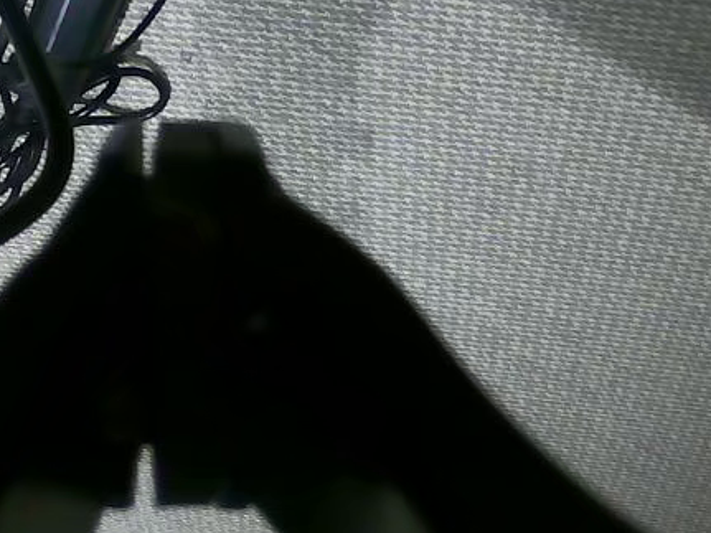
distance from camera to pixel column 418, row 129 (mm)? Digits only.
639

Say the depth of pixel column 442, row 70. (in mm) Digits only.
612

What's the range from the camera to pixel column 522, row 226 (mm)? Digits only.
699

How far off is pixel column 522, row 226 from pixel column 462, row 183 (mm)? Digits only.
61

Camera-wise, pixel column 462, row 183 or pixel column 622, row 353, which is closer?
pixel column 462, row 183

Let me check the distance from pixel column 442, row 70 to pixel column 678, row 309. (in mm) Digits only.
290

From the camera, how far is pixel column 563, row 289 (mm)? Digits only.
743

